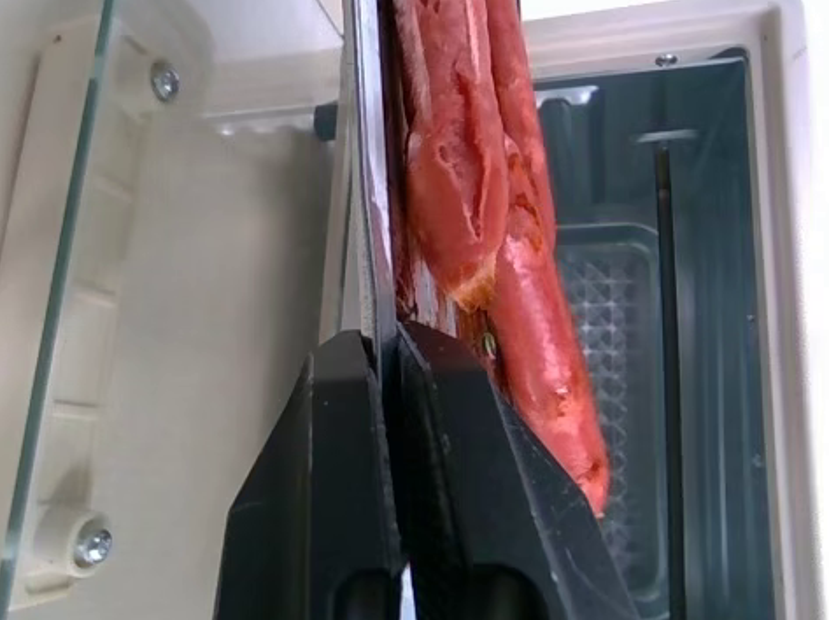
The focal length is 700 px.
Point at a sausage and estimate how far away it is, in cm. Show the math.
Position in the image: (454, 156)
Edge pixels: (403, 90), (491, 84)
Size in the image = sqrt((491 - 403)^2 + (90 - 84)^2) = 88 px
Actual size: about 1.3 cm
Distance from the camera = focal length * actual size / size in the image = 700 * 1.3 / 88 = 10.3 cm
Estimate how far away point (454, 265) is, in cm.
10.0
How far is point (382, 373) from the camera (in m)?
0.081
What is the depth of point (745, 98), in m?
0.227
